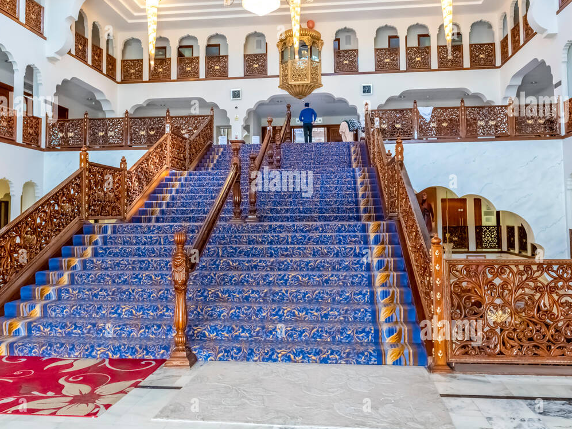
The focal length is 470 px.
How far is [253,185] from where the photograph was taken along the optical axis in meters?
6.75

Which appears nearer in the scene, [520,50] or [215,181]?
[215,181]

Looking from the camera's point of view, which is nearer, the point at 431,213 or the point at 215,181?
the point at 431,213

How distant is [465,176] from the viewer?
1042 cm

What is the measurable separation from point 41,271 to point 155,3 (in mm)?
9419

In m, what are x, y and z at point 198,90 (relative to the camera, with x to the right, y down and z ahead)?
(-2.72, -3.85, 14.61)

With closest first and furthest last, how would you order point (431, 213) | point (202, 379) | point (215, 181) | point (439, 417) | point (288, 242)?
point (439, 417), point (202, 379), point (288, 242), point (431, 213), point (215, 181)

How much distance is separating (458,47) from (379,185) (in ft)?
26.3

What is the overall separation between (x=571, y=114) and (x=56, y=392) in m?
10.2

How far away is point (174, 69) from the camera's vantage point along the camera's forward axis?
14.7 meters

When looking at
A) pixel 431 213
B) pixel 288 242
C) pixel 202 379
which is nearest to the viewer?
pixel 202 379

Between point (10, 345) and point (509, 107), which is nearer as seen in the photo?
point (10, 345)

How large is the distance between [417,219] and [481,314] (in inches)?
47.2

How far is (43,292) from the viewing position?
4.99 meters

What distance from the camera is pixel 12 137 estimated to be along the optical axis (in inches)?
392

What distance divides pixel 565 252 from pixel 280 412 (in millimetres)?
9334

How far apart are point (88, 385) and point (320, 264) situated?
107 inches

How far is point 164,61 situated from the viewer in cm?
1477

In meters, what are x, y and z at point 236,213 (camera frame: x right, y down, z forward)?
(-0.70, -0.02, 6.67)

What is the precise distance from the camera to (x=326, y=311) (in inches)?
177

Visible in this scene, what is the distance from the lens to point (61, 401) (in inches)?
121

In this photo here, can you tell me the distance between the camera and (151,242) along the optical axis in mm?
6122

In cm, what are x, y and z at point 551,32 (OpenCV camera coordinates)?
(559, -382, 993)
